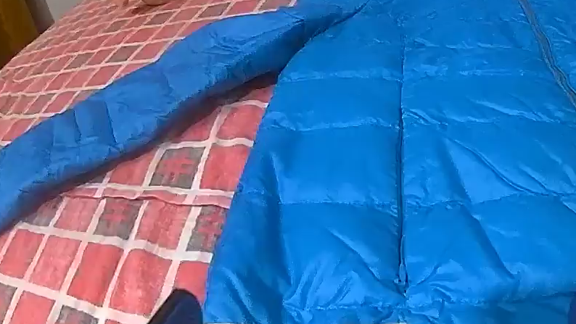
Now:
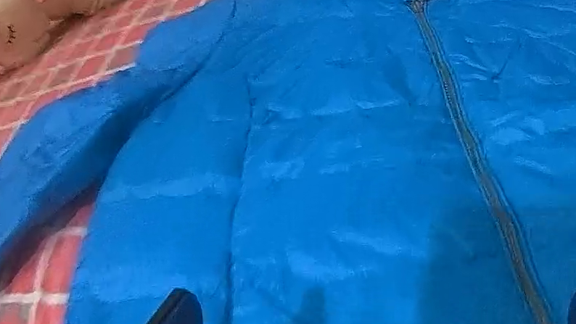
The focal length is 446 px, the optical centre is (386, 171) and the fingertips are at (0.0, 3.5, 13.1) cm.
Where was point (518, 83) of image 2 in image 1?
out of view
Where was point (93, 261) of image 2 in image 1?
[282, 109]
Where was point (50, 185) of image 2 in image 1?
[237, 64]
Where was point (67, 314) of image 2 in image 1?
[245, 150]
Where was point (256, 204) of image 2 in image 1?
[416, 86]
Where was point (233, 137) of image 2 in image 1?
[391, 52]
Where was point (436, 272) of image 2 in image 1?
[540, 127]
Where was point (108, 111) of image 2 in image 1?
[294, 22]
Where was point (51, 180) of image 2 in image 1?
[239, 61]
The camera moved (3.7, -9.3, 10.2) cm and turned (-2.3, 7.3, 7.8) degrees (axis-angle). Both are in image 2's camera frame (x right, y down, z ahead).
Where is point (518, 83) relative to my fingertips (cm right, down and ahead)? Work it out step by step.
Same point in image 1: out of view, so can't triangulate
Depth ≈ 28.1 cm
Right of the camera ≈ 8.7 cm
Down from the camera ≈ -5.8 cm
From the fingertips = (right, down, depth) − fingertips = (8.7, -5.8, 28.1) − (0.0, 3.5, 13.1) = (8.7, -9.3, 15.0) cm
Would the fingertips close on that exact spot? no
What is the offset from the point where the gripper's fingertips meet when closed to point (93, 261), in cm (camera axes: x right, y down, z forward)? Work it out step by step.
Same point in image 1: (282, 109)
Lens distortion: too large to triangulate
Depth ≈ 20.0 cm
Right of the camera ≈ -15.9 cm
Down from the camera ≈ 4.8 cm
From the fingertips = (right, down, depth) − fingertips = (-15.9, 4.8, 20.0) − (0.0, 3.5, 13.1) = (-15.9, 1.3, 6.9) cm
Would the fingertips close on that exact spot? no
